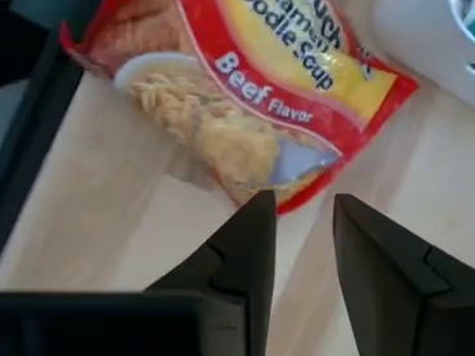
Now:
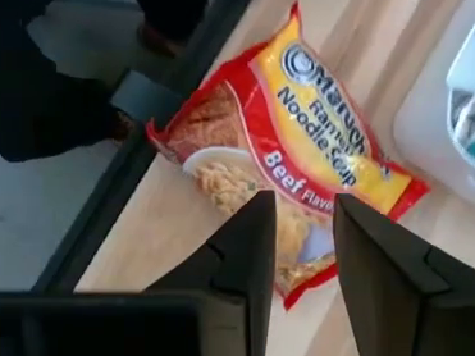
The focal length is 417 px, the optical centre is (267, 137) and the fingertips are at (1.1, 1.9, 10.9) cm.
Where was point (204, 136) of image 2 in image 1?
[134, 41]
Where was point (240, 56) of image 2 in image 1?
out of view
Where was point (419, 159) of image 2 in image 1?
[405, 51]
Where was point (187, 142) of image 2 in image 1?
[114, 51]
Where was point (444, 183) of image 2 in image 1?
[433, 78]
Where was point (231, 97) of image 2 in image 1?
out of view
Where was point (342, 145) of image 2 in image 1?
[313, 39]
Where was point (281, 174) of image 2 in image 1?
[239, 82]
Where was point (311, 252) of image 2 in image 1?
[285, 174]
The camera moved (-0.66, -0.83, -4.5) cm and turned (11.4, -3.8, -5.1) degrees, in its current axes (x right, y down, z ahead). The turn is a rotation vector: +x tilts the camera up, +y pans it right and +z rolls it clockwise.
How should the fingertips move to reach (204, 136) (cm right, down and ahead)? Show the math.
Match in image 1: (134, 41)
Lens distortion: small
With the camera's turn undone = (134, 41) rotated by (-11.4, 3.8, 5.1) degrees = (172, 117)
Parallax in x = 172 - 204 = -32 px
Pixels from centre = 172 - 267 = -95 px
Depth = (focal length * move right - pixels from centre * move ahead) / parallax = (417 * (-0.66) - (-95) * (-4.5)) / (-32) = (-275.22 - 427.5) / (-32) = -702.72 / (-32) = 22.0 cm
Right of the camera = (x - centre x) * depth / focal length = (204 - 267) * 22.0 / 417 = -3.3 cm
Down from the camera = (y - centre y) * depth / focal length = (136 - 137) * 22.0 / 417 = -0.1 cm
From the fingertips = (right, down, depth) - fingertips = (-3.3, -0.1, 22.0) - (1.1, 1.9, 10.9) = (-4.4, -2.0, 11.1) cm
Would the fingertips close on that exact spot? no
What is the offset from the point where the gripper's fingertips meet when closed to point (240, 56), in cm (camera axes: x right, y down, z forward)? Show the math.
Match in image 1: out of view, so can't triangulate
Depth by eye ≈ 22.8 cm
Right of the camera = (x - centre x) * depth / focal length = (240 - 267) * 22.8 / 417 = -1.5 cm
Down from the camera = (y - centre y) * depth / focal length = (56 - 137) * 22.8 / 417 = -4.4 cm
From the fingertips = (right, down, depth) - fingertips = (-1.5, -4.4, 22.8) - (1.1, 1.9, 10.9) = (-2.6, -6.3, 11.9) cm
Would the fingertips close on that exact spot? no
